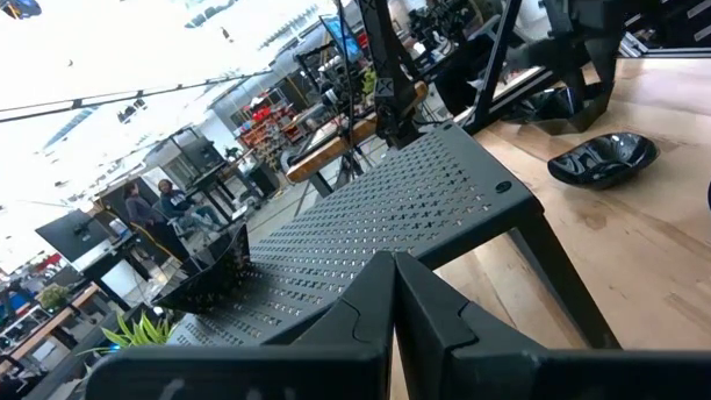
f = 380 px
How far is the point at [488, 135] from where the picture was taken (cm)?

69.2 centimeters.

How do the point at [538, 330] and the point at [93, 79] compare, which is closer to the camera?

The point at [538, 330].

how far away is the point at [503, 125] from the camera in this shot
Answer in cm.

68.9 centimeters.

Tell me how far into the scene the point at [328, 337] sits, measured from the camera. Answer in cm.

6.0 centimeters.

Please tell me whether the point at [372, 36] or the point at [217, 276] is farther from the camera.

The point at [372, 36].

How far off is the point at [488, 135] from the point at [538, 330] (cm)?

47.4 centimeters.

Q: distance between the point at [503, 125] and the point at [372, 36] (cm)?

28.5 centimeters.

